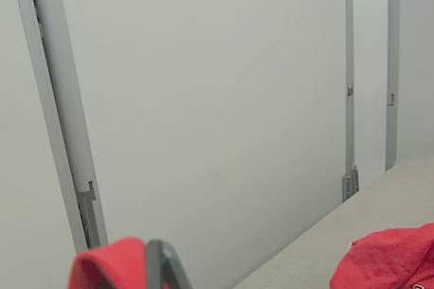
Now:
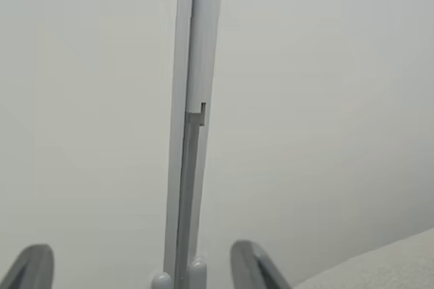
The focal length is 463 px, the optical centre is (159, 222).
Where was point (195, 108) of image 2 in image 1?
[84, 187]
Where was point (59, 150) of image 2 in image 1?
out of view
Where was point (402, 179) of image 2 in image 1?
[288, 178]
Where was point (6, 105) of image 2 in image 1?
out of view
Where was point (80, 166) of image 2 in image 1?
out of view
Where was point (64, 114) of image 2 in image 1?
out of view
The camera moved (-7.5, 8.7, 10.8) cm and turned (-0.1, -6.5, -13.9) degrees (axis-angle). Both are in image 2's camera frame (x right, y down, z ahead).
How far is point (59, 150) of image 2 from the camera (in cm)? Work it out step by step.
Same point in image 1: out of view, so can't triangulate
Depth ≈ 56.1 cm
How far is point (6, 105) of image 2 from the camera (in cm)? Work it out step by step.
Same point in image 1: out of view, so can't triangulate
Depth ≈ 50.4 cm
